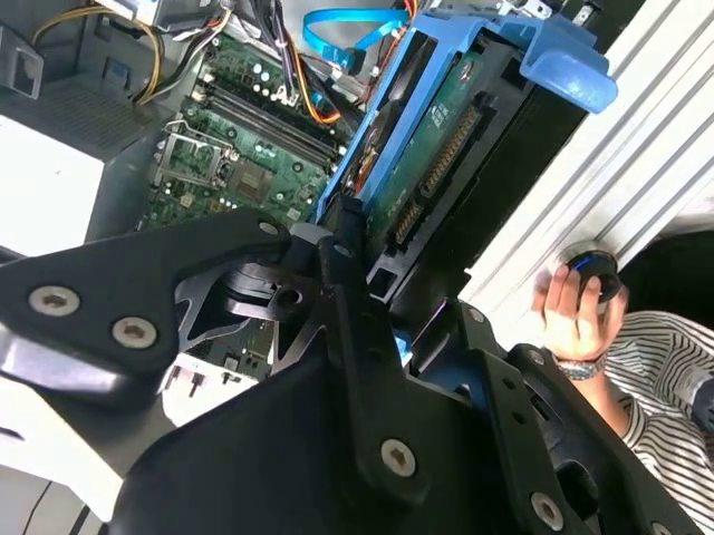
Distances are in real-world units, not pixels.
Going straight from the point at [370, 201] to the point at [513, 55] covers 6.6 centimetres.
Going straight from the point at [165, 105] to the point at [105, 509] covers 45.8 centimetres.
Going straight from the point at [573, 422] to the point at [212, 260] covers 8.8 centimetres.
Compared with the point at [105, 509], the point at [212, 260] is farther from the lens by 2.9 centimetres.
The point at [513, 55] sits 10.2 centimetres from the camera.
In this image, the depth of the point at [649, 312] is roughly 75.1 centimetres.
